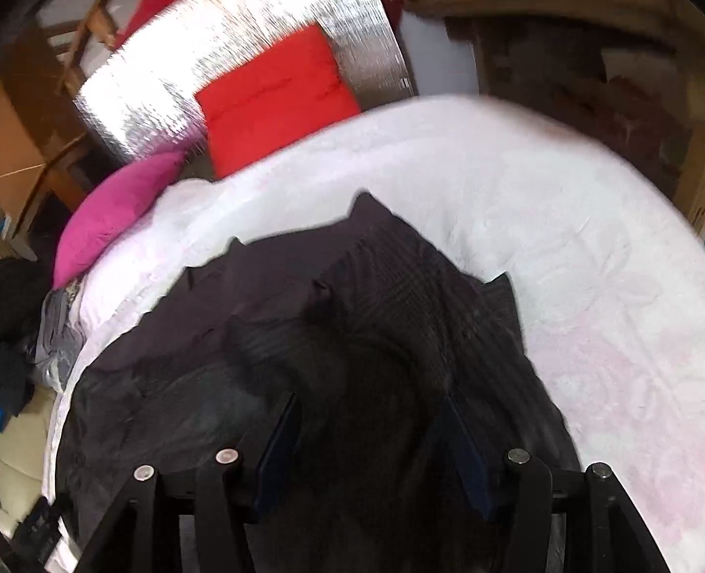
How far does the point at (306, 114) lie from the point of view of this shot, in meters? 0.622
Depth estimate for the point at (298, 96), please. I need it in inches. 24.4
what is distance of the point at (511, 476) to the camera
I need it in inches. 2.3
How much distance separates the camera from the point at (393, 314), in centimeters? 15.7
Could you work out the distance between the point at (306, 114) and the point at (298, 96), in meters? 0.061
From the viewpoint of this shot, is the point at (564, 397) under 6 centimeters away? No.
